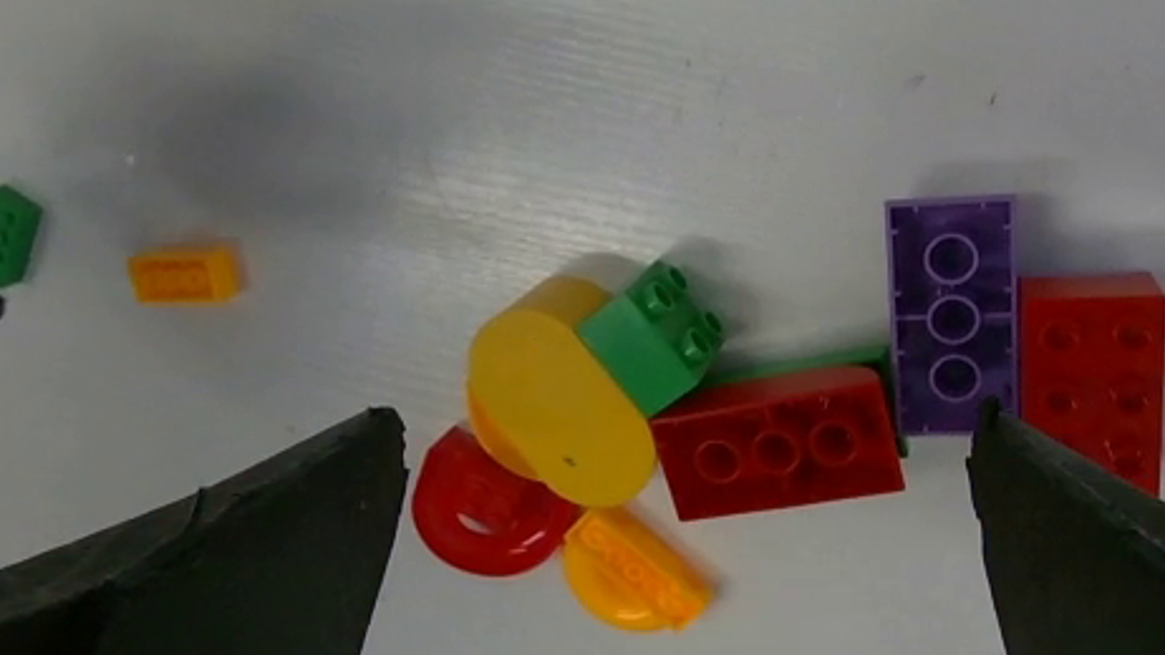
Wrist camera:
### Which side of the frame, left or right, would you cut away to lose the purple brick at x=954, y=268 while keeping the green brick at x=651, y=336?
right

### If the column index for the purple brick at x=954, y=268 were accidentally copied from the green brick at x=651, y=336, would it be too large or too small, with columns numbered left to right?
too small

